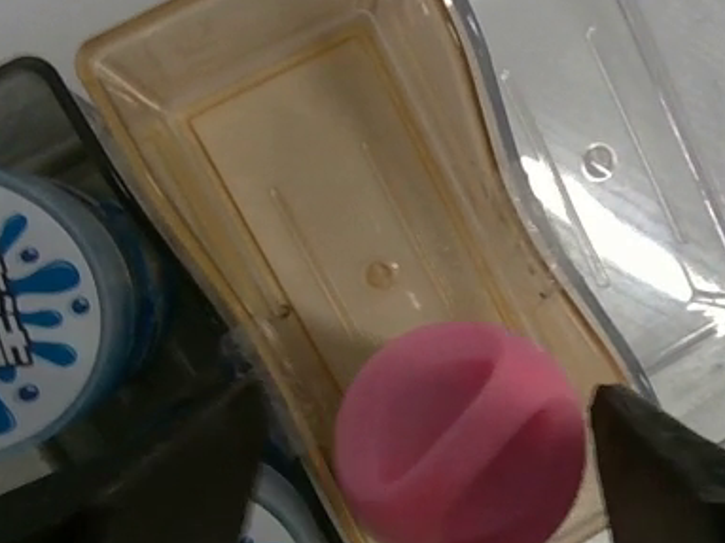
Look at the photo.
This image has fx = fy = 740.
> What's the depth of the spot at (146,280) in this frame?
That's 18.6 cm.
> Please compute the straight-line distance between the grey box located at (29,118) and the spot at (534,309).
Looks like 13.7 cm.
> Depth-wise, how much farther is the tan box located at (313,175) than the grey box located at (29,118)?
6.5 cm.
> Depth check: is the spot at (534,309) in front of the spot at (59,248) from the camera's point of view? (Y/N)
N
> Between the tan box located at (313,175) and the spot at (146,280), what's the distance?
The distance is about 6.8 cm.
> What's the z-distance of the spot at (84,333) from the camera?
It's 16.2 cm away.
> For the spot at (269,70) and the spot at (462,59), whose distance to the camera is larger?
The spot at (269,70) is the farther one.
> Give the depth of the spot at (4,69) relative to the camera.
16.7 cm.
